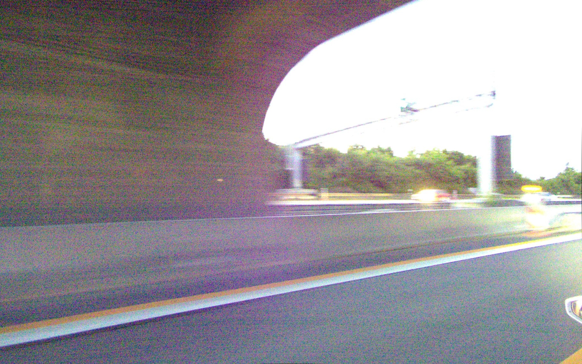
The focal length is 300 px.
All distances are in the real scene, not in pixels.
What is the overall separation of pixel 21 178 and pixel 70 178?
29.9 inches

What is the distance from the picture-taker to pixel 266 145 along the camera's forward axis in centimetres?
839

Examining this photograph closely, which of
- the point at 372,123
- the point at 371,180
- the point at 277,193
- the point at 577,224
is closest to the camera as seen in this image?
the point at 277,193

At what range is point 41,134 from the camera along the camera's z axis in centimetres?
601

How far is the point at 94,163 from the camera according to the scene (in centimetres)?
639

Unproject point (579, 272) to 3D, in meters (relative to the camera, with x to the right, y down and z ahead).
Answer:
(5.12, 1.52, 5.34)

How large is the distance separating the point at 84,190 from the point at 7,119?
71.1 inches

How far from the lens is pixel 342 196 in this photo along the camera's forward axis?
35.6 metres

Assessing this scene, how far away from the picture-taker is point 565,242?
878cm

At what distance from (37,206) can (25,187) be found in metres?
0.41

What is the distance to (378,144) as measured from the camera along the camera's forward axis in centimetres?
6875

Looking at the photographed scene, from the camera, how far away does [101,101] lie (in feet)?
20.9

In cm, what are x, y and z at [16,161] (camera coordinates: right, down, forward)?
(-535, -42, 578)

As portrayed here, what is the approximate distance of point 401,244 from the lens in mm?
6967

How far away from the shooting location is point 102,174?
6.46 meters

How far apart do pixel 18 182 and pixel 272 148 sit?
5559mm

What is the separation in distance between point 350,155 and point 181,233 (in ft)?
138

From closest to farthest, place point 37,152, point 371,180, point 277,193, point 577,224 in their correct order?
point 37,152, point 277,193, point 577,224, point 371,180

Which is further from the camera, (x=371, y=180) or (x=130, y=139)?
(x=371, y=180)

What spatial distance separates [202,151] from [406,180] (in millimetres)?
43705

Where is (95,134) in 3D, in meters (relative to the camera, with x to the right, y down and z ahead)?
(-4.25, -1.03, 6.41)

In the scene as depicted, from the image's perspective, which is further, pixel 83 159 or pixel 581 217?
pixel 581 217

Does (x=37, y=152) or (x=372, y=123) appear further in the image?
(x=372, y=123)
